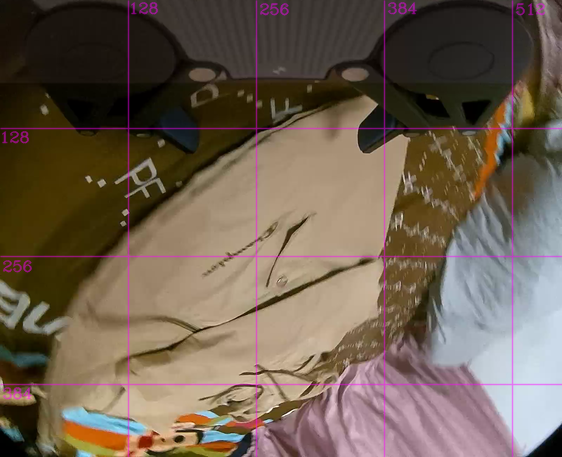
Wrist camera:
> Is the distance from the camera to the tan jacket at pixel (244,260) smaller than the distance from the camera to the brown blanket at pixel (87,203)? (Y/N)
N
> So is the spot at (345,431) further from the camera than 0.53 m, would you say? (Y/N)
Y
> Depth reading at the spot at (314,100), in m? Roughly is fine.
From the lens, the spot at (314,100) is about 0.17 m away.
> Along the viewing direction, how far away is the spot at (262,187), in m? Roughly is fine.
The spot at (262,187) is at a depth of 0.20 m.
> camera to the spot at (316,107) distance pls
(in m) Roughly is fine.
The distance from the camera to the spot at (316,107) comes out to 0.18 m.
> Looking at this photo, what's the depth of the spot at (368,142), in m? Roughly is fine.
Along the camera's viewing axis, the spot at (368,142) is 0.12 m out.
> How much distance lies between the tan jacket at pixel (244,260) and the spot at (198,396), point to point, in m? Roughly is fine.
The real-world distance between the tan jacket at pixel (244,260) and the spot at (198,396) is approximately 0.38 m.
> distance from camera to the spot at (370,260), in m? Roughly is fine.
Looking through the camera, the spot at (370,260) is about 0.36 m away.
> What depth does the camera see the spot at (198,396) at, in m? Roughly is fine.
The distance from the camera to the spot at (198,396) comes out to 0.40 m.
